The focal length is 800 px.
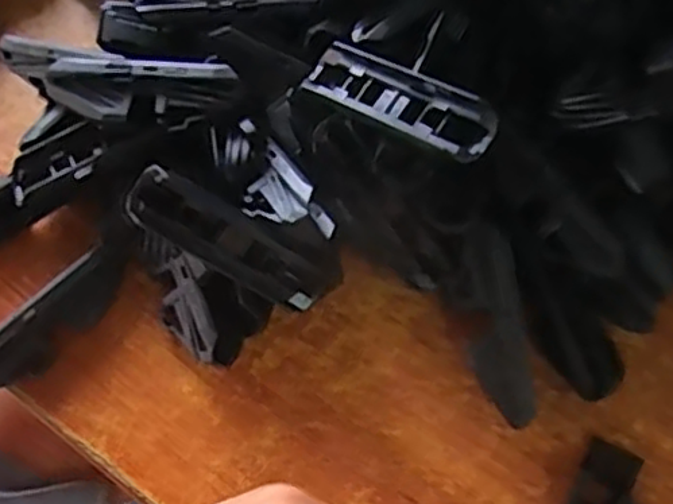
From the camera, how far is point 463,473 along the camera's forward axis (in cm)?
28.4

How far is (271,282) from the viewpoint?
0.29 m

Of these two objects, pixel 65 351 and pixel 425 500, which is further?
pixel 65 351

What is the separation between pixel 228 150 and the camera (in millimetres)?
306

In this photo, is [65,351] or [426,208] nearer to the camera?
[426,208]

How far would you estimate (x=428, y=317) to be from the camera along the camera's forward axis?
30.8 centimetres

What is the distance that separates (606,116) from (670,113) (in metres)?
0.03

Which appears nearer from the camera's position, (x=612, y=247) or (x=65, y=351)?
(x=612, y=247)

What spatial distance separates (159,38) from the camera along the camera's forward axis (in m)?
0.31

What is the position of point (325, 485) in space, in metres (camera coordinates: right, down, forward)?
(-0.004, 0.084, 0.286)

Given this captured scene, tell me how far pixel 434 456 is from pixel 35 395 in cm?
15.0

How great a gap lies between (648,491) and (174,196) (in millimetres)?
193

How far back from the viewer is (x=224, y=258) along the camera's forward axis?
28.4 centimetres

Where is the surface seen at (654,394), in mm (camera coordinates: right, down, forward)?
(117, 52, 289)

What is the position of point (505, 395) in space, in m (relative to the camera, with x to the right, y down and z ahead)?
(0.059, 0.050, 0.276)

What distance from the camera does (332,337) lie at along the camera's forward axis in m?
0.31

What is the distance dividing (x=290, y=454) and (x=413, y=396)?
50mm

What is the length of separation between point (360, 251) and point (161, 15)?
121 millimetres

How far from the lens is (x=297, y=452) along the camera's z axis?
291 millimetres

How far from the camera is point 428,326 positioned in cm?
30.7

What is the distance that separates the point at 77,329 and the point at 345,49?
0.477 ft
